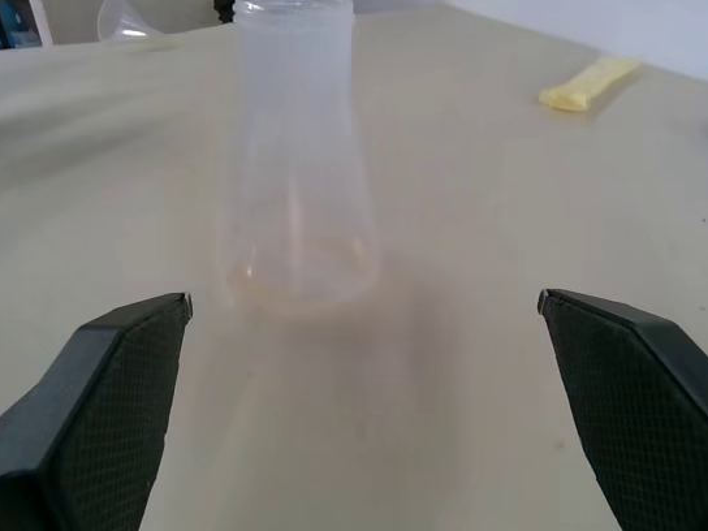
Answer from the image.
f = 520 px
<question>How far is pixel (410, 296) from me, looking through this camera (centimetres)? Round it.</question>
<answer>27 centimetres</answer>
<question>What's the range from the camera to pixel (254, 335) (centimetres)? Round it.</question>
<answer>24 centimetres</answer>
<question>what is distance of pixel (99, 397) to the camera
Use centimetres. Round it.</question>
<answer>6 centimetres</answer>
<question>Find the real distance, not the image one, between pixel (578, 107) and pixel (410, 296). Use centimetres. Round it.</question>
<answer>35 centimetres</answer>
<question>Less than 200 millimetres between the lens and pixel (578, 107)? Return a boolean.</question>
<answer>False</answer>
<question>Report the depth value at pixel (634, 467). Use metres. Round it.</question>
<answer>0.07 metres</answer>
